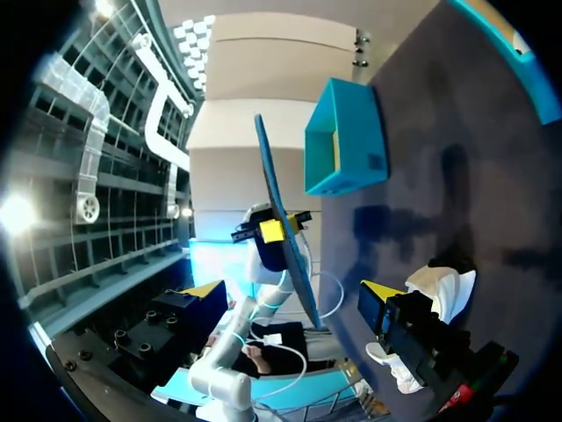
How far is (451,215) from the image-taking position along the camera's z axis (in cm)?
23.3

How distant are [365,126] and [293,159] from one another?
4.470 ft

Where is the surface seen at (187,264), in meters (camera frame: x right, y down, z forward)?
(-4.123, 1.865, 6.206)

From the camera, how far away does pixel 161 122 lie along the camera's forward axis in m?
4.175

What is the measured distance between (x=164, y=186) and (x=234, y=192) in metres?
5.289

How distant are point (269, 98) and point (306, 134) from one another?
150.6cm

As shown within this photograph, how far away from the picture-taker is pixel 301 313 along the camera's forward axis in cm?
194.8

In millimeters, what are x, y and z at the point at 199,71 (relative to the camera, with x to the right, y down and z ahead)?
(-2980, -4610, 3972)

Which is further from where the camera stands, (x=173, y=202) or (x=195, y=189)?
(x=173, y=202)

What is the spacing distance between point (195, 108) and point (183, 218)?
4.103 metres

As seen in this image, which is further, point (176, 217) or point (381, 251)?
point (176, 217)

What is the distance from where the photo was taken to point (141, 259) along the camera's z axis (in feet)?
14.591

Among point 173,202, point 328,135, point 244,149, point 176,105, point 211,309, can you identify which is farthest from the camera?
point 173,202

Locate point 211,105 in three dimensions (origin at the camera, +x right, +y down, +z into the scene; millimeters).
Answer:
(-936, -1268, 1683)

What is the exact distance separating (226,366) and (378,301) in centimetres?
58.0

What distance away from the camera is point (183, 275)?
6.033 metres

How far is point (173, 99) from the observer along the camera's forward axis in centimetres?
393.7

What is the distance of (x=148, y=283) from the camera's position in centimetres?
431.5

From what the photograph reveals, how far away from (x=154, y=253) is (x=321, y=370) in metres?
6.278

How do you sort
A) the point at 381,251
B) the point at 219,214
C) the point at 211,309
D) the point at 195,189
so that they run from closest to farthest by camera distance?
the point at 211,309 → the point at 381,251 → the point at 195,189 → the point at 219,214

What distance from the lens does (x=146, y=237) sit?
4714 mm

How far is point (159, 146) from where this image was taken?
13.249 feet

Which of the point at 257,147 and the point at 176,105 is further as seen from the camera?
the point at 176,105
